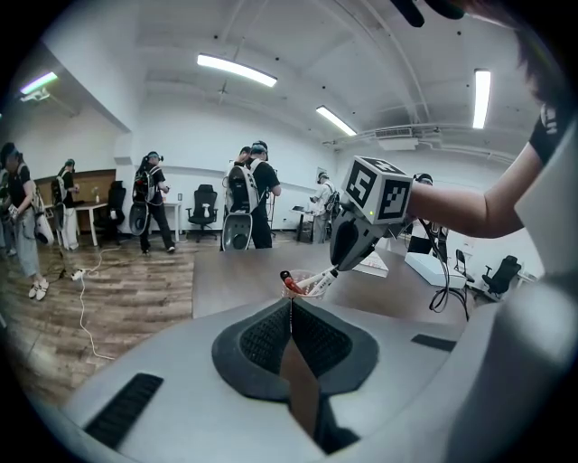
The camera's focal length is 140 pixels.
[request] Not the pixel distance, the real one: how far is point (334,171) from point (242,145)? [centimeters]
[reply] 330 cm
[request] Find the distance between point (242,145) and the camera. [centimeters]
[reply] 283 cm
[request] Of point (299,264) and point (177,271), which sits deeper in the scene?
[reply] point (177,271)
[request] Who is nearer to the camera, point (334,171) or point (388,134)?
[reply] point (388,134)
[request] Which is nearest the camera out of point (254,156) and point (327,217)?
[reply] point (254,156)
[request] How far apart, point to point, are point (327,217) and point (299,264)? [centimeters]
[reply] 230 cm
